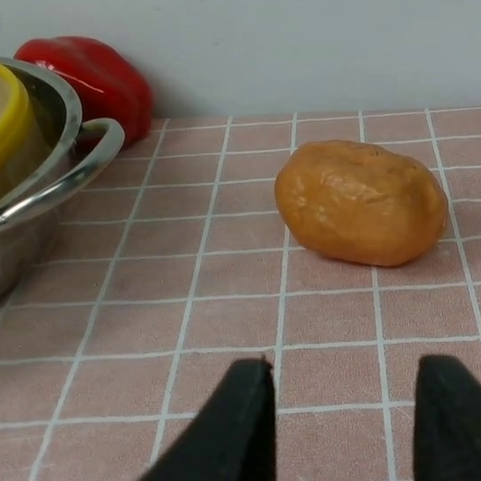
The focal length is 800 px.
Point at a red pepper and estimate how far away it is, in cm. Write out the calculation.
Position in the image: (112, 89)
Opposite edges: (47, 38), (149, 128)
Size in the image = sqrt((149 - 47)**2 + (128 - 38)**2) = 136 px
Physical size ~ 8.7 cm
Depth = focal length * physical size / size in the image = 800 * 8.7 / 136 = 51.2 cm
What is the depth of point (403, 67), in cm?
56.2
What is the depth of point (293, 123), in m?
0.57
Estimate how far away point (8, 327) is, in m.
0.40
